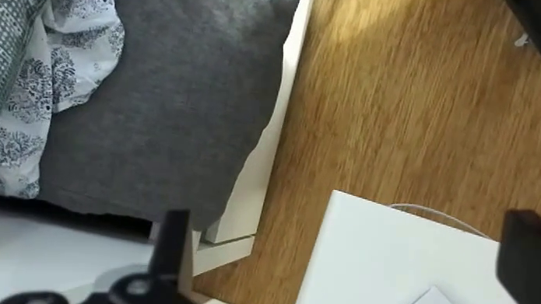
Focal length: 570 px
- How much farther into the scene does the point at x=387, y=165 lie than the point at x=49, y=275? Report lengths in centimeters. A rough figure will do.
- 60 cm
- I'd like to know which is nearer the camera: the point at x=507, y=31 or the point at x=152, y=38.
- the point at x=152, y=38
- What distance separates the point at x=265, y=83 from the camera? Report lengths in centimeters. A rough figure will do.
- 83 cm
- Give the 3D distance separating the point at x=387, y=165 and the point at x=49, y=275. Report lengths in centimeters. A rough figure will do.
- 75 cm
- Distance of the point at x=66, y=68 from the lens? Report lengths in centimeters. A rough figure will do.
- 69 cm
- distance camera the point at x=462, y=36
Report lengths in centimeters. A rough figure will do.
- 110 cm
- distance from the point at x=507, y=31 to the point at x=265, y=83? Report lengths in centimeters. A rough figure will do.
- 52 cm
